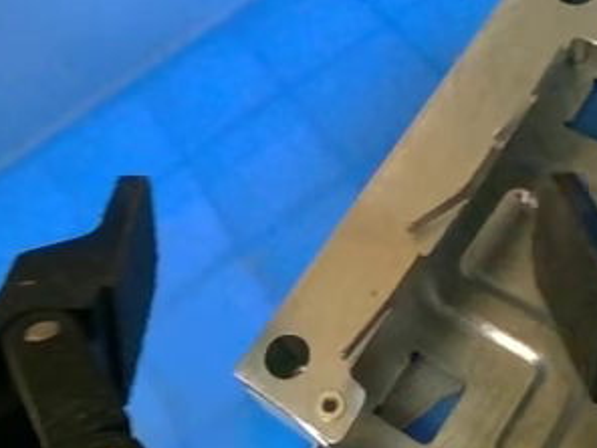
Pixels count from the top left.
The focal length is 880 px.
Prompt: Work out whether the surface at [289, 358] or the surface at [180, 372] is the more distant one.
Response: The surface at [180, 372], it's more distant.

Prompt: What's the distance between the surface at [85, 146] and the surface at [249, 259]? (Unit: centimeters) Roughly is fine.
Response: They're about 7 cm apart.

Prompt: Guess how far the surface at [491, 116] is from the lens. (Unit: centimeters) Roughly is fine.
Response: The depth is 20 cm.

